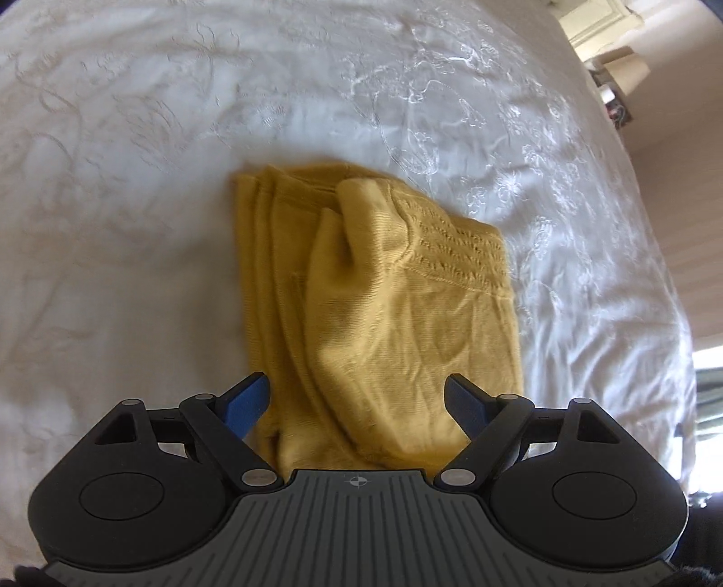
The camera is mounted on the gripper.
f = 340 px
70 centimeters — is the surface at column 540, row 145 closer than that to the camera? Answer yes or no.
yes
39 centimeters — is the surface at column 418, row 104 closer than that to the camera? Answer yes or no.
yes
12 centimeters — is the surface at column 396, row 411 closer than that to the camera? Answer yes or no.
no
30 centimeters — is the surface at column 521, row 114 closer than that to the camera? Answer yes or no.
no
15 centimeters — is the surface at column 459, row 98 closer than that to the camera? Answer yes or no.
no
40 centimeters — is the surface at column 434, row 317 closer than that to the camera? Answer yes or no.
yes
